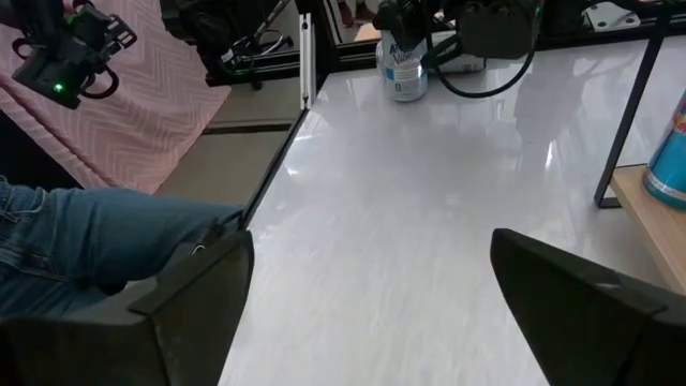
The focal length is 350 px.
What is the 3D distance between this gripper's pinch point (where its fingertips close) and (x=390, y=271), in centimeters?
23.1

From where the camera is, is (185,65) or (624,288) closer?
(624,288)

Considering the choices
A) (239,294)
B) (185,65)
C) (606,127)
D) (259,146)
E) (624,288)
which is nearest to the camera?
(624,288)

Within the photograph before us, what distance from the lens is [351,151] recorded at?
18.39 inches

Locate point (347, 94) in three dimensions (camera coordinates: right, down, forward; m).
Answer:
(0.013, -0.160, 0.568)

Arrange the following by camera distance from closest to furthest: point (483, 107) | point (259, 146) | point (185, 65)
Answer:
point (483, 107) < point (259, 146) < point (185, 65)

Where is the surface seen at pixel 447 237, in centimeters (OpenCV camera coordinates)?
(10.4, 4.3, 33.9)

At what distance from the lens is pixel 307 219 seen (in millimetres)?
405

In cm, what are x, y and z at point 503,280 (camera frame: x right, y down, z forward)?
(4.8, 2.5, 10.1)

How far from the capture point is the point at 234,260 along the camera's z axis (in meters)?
0.09

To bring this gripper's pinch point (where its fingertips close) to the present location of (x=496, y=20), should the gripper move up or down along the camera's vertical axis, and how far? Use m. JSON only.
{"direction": "up", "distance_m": 0.152}

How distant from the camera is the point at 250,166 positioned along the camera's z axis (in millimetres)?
1803

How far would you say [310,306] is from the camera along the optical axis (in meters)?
0.33

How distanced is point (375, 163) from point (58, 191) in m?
0.61

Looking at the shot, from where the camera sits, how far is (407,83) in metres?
0.48

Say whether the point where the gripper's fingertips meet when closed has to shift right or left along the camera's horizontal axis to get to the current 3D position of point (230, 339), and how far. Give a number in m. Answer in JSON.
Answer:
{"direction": "left", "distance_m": 0.039}

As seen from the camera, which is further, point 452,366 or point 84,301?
point 84,301

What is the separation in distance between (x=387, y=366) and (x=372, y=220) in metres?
0.15

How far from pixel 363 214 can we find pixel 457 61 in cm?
27.0

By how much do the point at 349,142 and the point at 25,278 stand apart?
1.791 ft

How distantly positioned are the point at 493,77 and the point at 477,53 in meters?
0.23

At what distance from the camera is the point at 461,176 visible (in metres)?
0.39

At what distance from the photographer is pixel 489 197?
1.172 feet

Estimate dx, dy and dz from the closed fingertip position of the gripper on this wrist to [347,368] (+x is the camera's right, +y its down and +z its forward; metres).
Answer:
(-0.004, 0.122, 0.171)

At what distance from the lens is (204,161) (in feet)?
6.45

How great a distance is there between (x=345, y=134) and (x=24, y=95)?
1710mm

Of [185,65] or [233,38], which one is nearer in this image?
[233,38]
